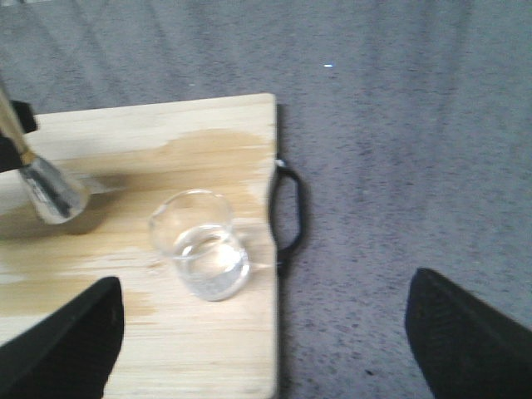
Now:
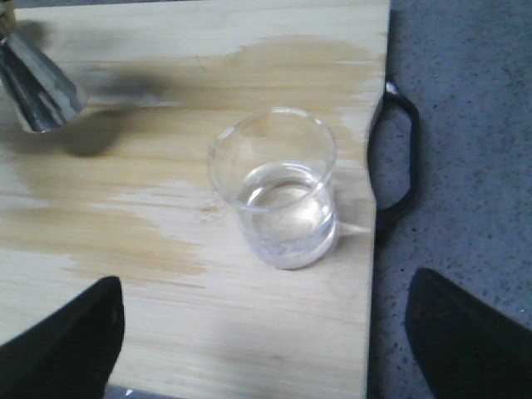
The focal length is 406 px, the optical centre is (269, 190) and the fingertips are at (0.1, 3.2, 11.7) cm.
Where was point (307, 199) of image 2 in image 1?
[222, 248]
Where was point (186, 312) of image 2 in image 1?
[144, 342]
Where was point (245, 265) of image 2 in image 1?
[185, 302]
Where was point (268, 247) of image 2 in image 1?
[199, 286]
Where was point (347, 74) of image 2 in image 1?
[249, 156]
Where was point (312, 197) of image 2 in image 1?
[225, 246]
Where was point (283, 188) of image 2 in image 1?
[207, 243]
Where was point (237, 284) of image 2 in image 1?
[180, 317]
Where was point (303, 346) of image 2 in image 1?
[231, 352]
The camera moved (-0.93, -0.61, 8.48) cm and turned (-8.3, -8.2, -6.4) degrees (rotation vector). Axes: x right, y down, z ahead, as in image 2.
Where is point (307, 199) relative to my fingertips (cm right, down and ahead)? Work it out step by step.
In image 1: (222, 248)
Lens distortion: small
Corrected for the turn = (222, 248) rotated by (8.3, 8.2, 6.4) degrees = (278, 186)
Shift in x = 278 − 307 = -29 px
Pixels from centre = 278 − 269 = 9 px
Depth = (focal length × move right − pixels from centre × move ahead) / shift = (406 × (-0.93) − 9 × 8.48) / (-29) = (-377.58 − 76.32) / (-29) = -453.9 / (-29) = 15.7 cm
Right of the camera = (x − centre x) × depth / focal length = (307 − 269) × 15.7 / 406 = 1.5 cm
Down from the camera = (y − centre y) × depth / focal length = (199 − 190) × 15.7 / 406 = 0.3 cm
Offset = (right, down, depth) − fingertips = (1.5, 0.3, 15.7) − (0.1, 3.2, 11.7) = (1.4, -2.9, 4.0) cm
Between the fingers? no
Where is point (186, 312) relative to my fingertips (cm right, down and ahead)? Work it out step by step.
In image 1: (144, 342)
Lens distortion: small
Corrected for the turn = (144, 342) rotated by (8.3, 8.2, 6.4) degrees = (197, 264)
Shift in y = 264 − 312 = -48 px
Pixels from centre = 264 − 190 = 74 px
Depth = (focal length × move down − pixels from centre × move ahead) / shift = (406 × (-0.61) − 74 × 8.48) / (-48) = (-247.66 − 627.52) / (-48) = -875.18 / (-48) = 18.2 cm
Right of the camera = (x − centre x) × depth / focal length = (186 − 269) × 18.2 / 406 = -3.7 cm
Down from the camera = (y − centre y) × depth / focal length = (312 − 190) × 18.2 / 406 = 5.5 cm
Offset = (right, down, depth) − fingertips = (-3.7, 5.5, 18.2) − (0.1, 3.2, 11.7) = (-3.8, 2.3, 6.5) cm
Between the fingers? no
